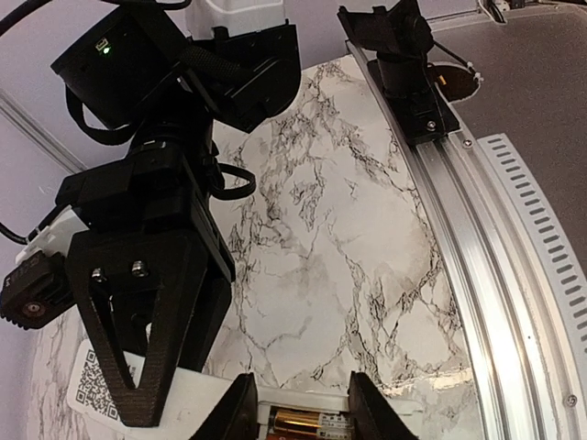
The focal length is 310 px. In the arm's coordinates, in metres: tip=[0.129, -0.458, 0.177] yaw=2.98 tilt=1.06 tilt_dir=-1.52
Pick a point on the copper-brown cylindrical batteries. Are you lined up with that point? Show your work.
Copper-brown cylindrical batteries: pixel (312, 423)
Where the gripper would land if lowered vertically: (312, 389)
Error right in the picture ≈ 0.000 m
Error up in the picture ≈ -0.013 m
Picture right, in the arm's axes = (cos(yaw), sin(yaw)) = (cos(2.98), sin(2.98)) = (-0.987, 0.161)
Picture up, in the arm's axes = (-sin(yaw), cos(yaw)) = (-0.161, -0.987)
Move = error right * picture right + error up * picture up = 0.000 * (-0.987, 0.161) + (-0.013) * (-0.161, -0.987) = (0.002, 0.013) m
New position = tip + move = (0.129, -0.458) + (0.002, 0.013) = (0.131, -0.445) m
Length of the move = sqrt(0.002^2 + 0.013^2) = 0.013 m
Lined up (within 0.02 m)? 0.013 < 0.02, so yes
